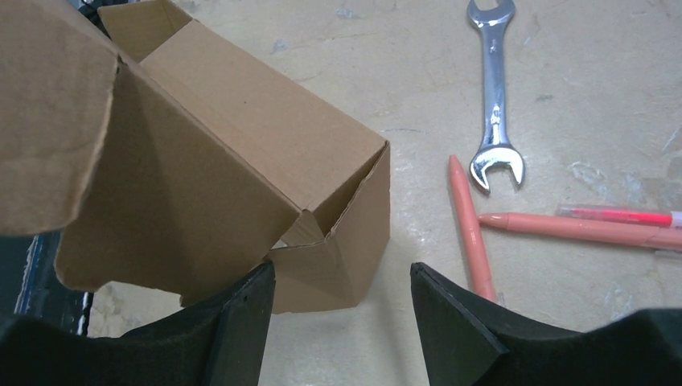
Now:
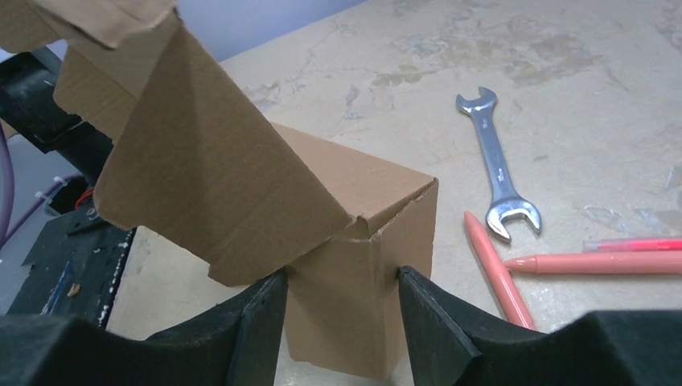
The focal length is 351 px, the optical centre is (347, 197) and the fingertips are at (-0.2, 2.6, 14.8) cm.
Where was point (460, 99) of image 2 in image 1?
[472, 7]
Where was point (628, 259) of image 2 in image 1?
[596, 227]
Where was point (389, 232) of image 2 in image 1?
[341, 226]
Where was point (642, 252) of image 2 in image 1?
[611, 223]
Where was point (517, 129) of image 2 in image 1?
[528, 57]
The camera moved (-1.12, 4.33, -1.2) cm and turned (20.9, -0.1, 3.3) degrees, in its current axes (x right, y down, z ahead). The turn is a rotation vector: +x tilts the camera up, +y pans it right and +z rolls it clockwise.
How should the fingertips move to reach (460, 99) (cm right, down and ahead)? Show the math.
In image 1: (472, 7)
Lens distortion: small
Corrected for the turn = (472, 7) rotated by (-20.9, 0.1, -3.3) degrees = (452, 145)
Shift in y = 145 - 99 = 46 px
Pixels from centre = 145 - 197 = -52 px
Depth = (focal length * move down - pixels from centre * move ahead) / shift = (351 * 4.33 - (-52) * (-1.2)) / 46 = (1519.83 - 62.4) / 46 = 1457.43 / 46 = 31.7 cm
Right of the camera: about 10.3 cm
Down from the camera: about -9.0 cm
From the fingertips = (right, down, depth) - fingertips = (10.3, -9.0, 31.7) - (-0.2, 2.6, 14.8) = (10.5, -11.6, 16.9) cm
Is that point where the fingertips would close? no
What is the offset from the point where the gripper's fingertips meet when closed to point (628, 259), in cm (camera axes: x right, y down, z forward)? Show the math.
In image 1: (596, 227)
Lens distortion: small
Corrected for the turn = (596, 227) rotated by (-20.9, 0.1, -3.3) degrees = (627, 350)
Shift in y = 350 - 259 = 91 px
Pixels from centre = 350 - 197 = 153 px
Depth = (focal length * move down - pixels from centre * move ahead) / shift = (351 * 4.33 - 153 * (-1.2)) / 91 = (1519.83 - (-183.6)) / 91 = 1703.43 / 91 = 18.7 cm
Right of the camera: about 15.2 cm
Down from the camera: about 3.3 cm
From the fingertips = (right, down, depth) - fingertips = (15.2, 3.3, 18.7) - (-0.2, 2.6, 14.8) = (15.4, 0.7, 3.9) cm
Is that point where the fingertips would close? no
